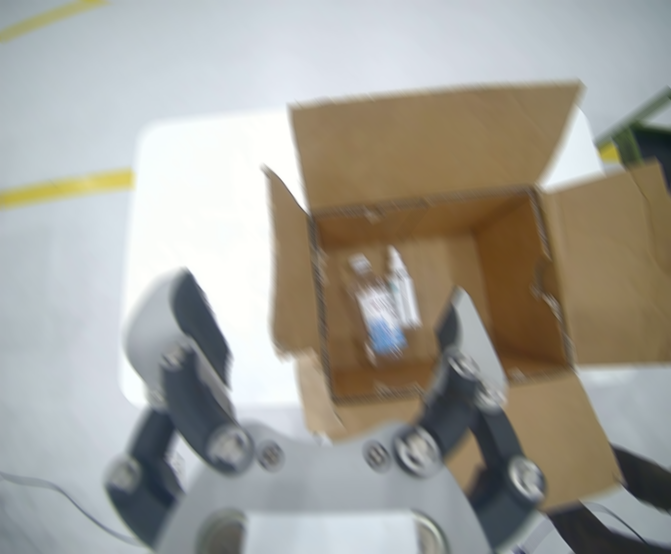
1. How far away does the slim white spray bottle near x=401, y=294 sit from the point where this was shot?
0.420 meters
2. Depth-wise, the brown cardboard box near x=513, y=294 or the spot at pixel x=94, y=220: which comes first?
The brown cardboard box near x=513, y=294
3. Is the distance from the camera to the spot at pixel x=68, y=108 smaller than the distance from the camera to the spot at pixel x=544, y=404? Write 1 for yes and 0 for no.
0
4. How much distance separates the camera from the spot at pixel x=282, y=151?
0.509 meters
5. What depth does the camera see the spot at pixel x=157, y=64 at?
1.263 meters
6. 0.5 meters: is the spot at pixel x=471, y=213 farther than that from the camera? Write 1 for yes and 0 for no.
0
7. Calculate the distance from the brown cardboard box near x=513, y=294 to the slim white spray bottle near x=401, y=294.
0.165 meters
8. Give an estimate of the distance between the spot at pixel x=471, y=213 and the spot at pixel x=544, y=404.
0.268 meters
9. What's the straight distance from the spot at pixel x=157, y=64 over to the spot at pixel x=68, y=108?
0.562 meters
